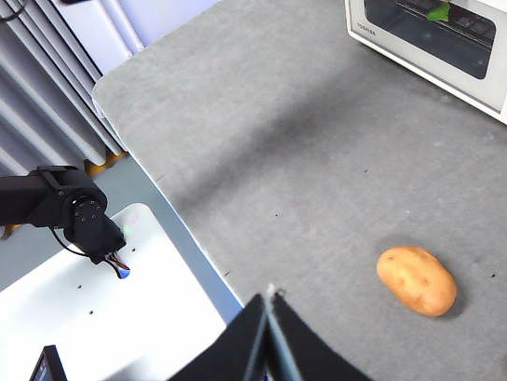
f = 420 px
Operator: How wide does the hand have to open to take the potato @ (408,270)?
Robot: 60 mm
Operator: How long is the potato @ (408,270) in actual size?
Robot: 88 mm
Operator: At what distance from the camera does the potato @ (408,270) appear?
Robot: 460 mm
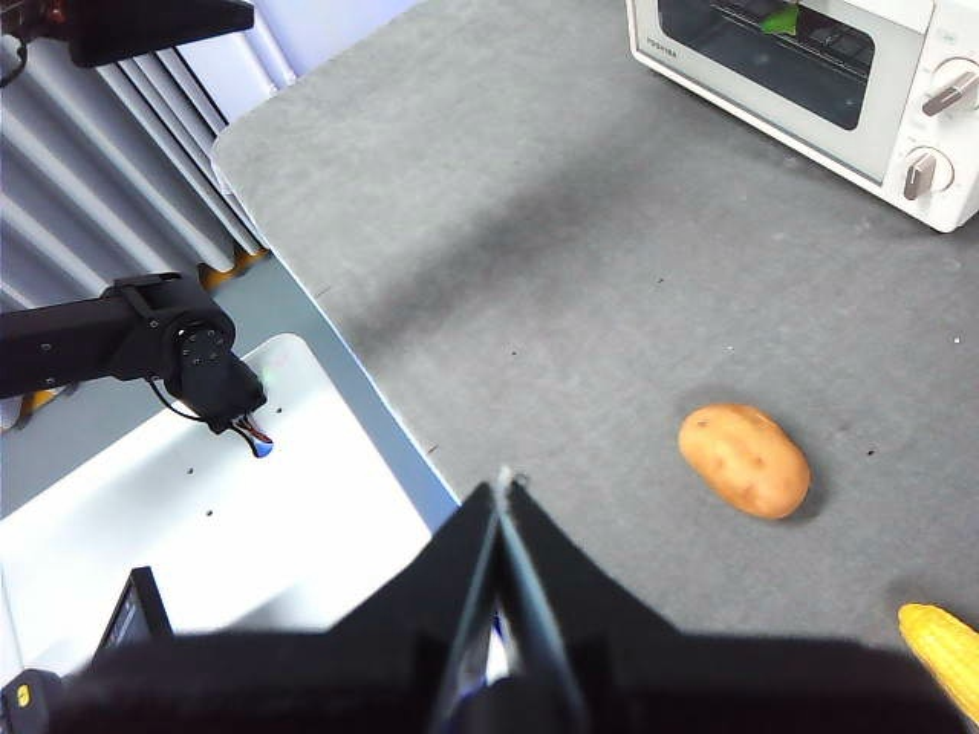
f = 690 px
Operator: At what distance from the camera does the potato @ (731,444) appear?
Robot: 460 mm
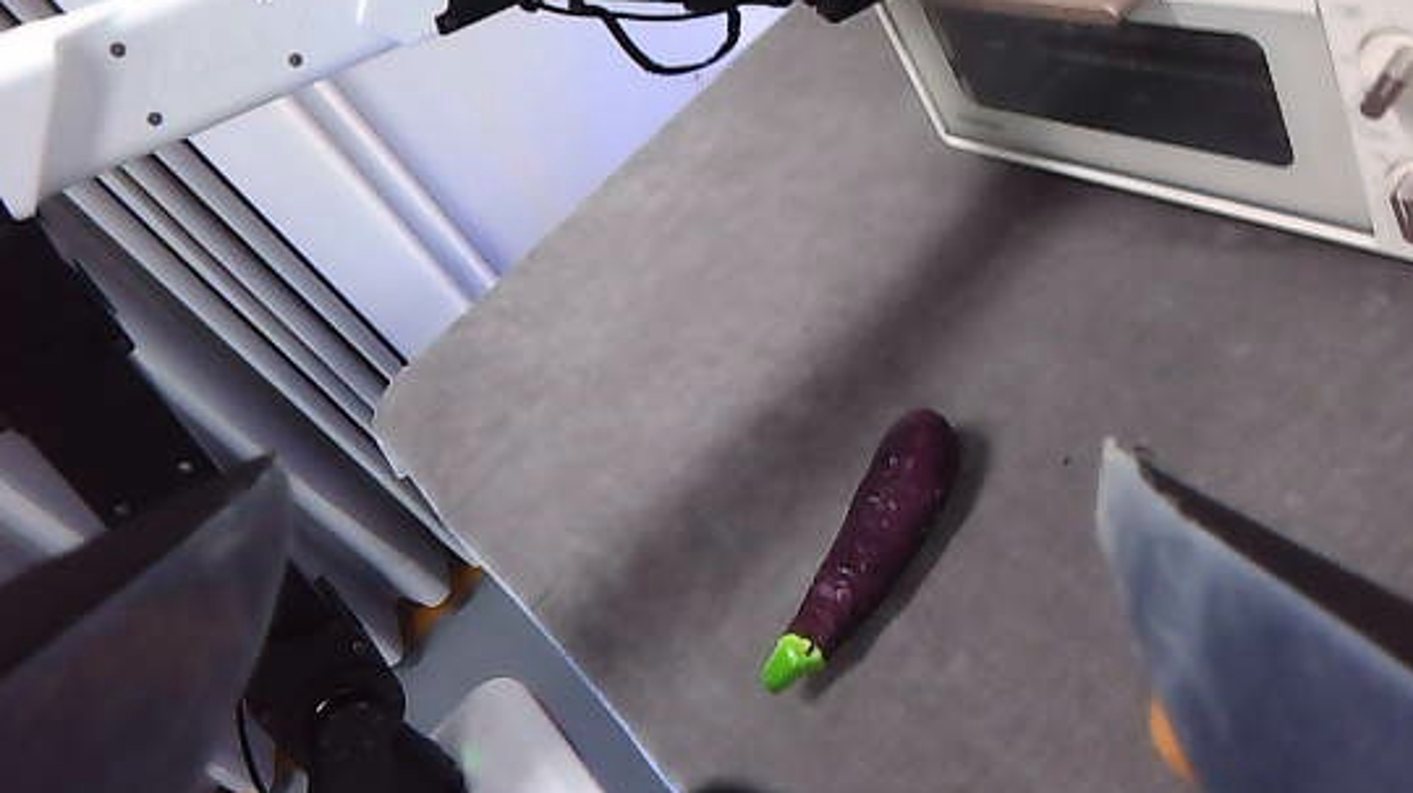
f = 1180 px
Operator: At what distance from the camera does the eggplant @ (909,480) appear?
Robot: 615 mm
